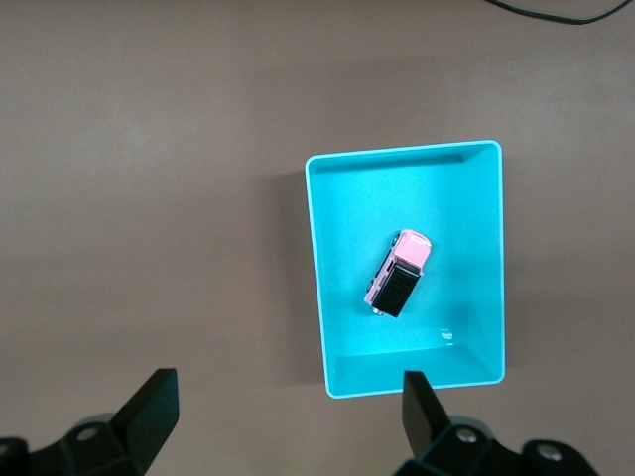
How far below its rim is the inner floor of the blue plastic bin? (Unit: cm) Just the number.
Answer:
10.3
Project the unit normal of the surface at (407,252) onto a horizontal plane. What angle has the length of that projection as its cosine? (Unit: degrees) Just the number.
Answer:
85
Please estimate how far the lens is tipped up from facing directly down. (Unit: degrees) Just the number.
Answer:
8
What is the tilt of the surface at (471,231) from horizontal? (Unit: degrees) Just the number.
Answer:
85
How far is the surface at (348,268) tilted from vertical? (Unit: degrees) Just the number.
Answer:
89
